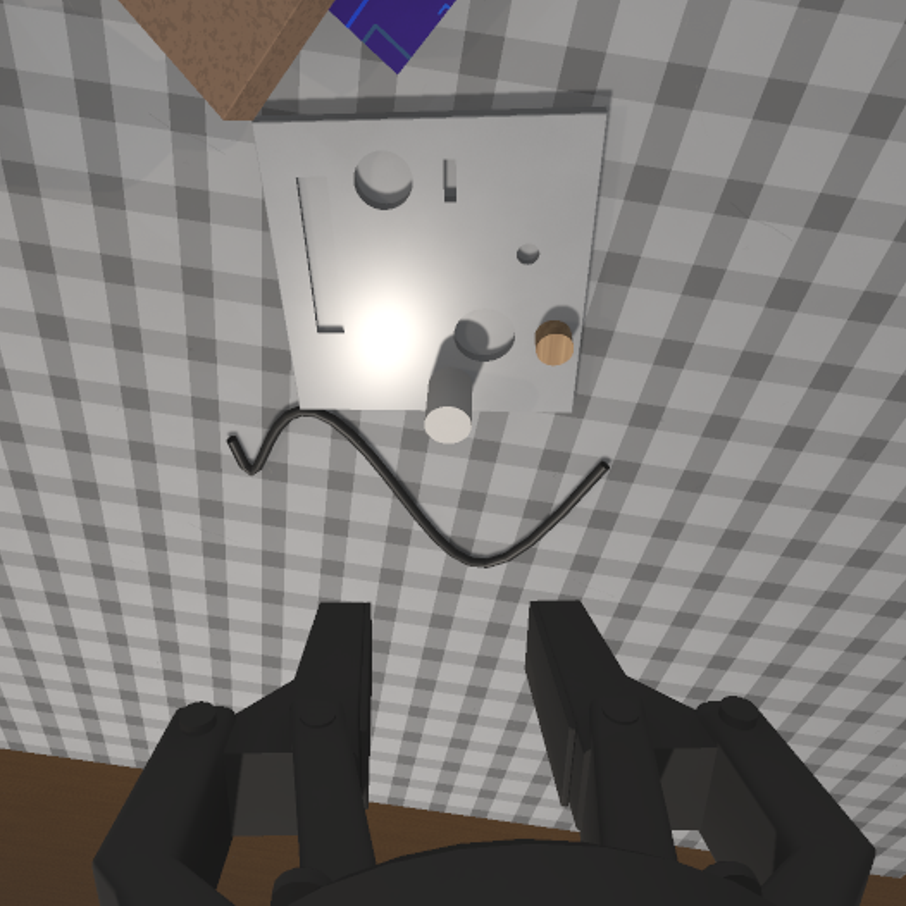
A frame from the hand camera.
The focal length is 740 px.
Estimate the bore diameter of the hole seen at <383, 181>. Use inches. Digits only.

1.1

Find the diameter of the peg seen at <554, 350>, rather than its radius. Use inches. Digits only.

0.7

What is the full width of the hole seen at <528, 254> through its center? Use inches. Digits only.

0.4

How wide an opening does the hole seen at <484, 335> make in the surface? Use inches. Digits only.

1.3

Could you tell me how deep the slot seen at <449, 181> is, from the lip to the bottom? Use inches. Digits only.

0.3

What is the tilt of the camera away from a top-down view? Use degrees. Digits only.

40

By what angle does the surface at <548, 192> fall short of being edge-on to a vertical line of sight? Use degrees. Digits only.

90

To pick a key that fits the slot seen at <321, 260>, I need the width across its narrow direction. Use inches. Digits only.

0.6

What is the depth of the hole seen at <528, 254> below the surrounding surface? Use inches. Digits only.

0.2

